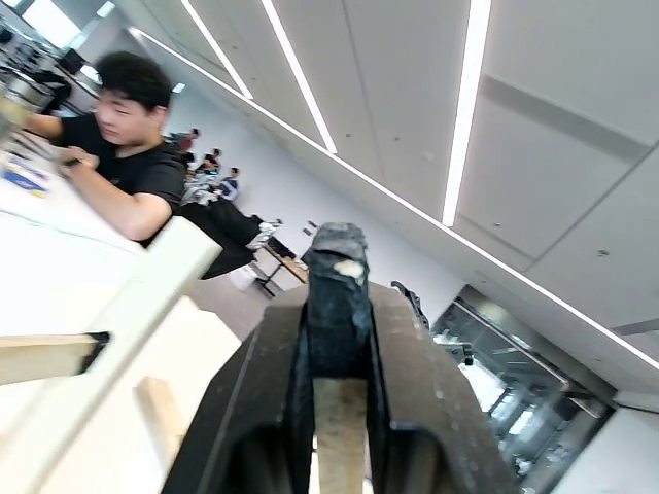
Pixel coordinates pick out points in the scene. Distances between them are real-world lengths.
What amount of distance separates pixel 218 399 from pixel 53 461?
22.7cm

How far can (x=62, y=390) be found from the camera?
0.640ft

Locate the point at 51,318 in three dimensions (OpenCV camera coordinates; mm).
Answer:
(-360, 62, 394)

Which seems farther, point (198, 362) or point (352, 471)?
point (198, 362)

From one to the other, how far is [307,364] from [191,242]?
0.628 feet

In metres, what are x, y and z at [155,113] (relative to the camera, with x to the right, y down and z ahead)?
(-0.542, -0.470, 0.940)

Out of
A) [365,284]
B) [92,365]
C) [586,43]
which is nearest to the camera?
[365,284]

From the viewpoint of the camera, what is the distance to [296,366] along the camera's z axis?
63 millimetres

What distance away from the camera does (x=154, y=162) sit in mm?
993

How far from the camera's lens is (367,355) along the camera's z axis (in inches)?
2.75

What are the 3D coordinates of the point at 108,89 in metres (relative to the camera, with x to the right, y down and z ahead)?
(-0.627, -0.499, 0.857)

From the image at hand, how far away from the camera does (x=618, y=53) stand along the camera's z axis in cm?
152.1

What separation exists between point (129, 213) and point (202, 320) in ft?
1.263

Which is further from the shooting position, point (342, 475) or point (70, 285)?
point (70, 285)

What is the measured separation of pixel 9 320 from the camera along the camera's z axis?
0.343 meters

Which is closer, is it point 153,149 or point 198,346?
point 198,346

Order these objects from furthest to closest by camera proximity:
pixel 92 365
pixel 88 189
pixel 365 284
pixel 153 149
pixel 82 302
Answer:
pixel 153 149 → pixel 88 189 → pixel 82 302 → pixel 92 365 → pixel 365 284

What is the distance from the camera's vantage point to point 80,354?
0.629 feet

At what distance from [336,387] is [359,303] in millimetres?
22

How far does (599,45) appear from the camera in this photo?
5.105ft

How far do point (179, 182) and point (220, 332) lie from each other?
0.563 meters

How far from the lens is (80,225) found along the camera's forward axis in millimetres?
696

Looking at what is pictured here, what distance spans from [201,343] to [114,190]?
554 mm
